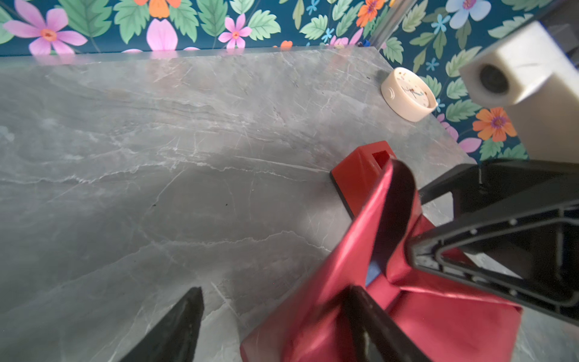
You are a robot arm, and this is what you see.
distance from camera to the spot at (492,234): 0.101 m
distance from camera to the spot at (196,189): 0.225 m
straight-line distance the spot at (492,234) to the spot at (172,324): 0.148 m
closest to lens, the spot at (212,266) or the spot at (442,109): the spot at (212,266)
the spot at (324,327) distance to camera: 0.093 m
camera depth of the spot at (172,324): 0.069 m
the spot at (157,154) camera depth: 0.227 m
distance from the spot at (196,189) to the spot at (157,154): 0.058 m
